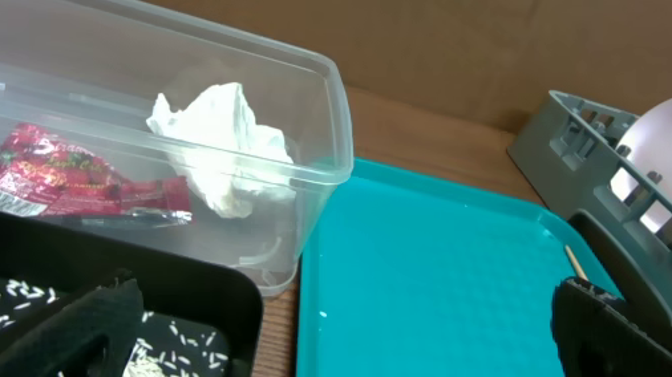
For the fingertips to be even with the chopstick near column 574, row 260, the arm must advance 0.267 m.
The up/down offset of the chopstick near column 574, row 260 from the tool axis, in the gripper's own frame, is 0.227 m down.
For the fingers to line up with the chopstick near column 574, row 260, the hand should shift 0.228 m to the right.
